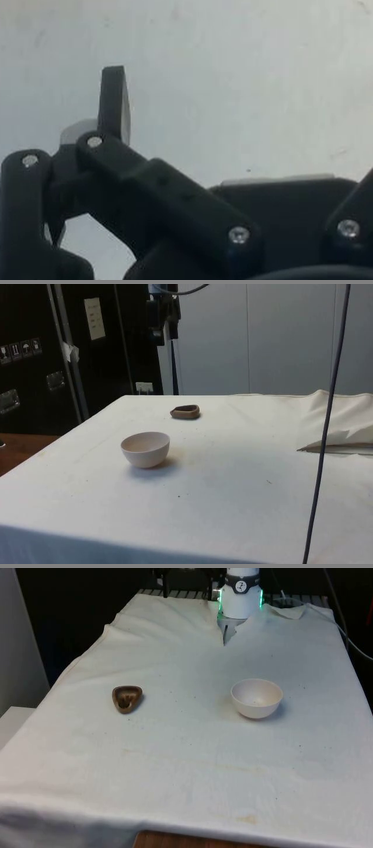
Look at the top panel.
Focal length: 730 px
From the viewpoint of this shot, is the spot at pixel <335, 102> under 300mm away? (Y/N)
N
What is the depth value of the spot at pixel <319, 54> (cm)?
Around 54.9cm
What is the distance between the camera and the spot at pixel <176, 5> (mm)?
Around 519mm
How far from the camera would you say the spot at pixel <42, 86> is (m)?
Around 0.553m
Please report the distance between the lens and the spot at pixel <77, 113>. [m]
Around 0.570m
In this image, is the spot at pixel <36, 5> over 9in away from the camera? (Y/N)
Y
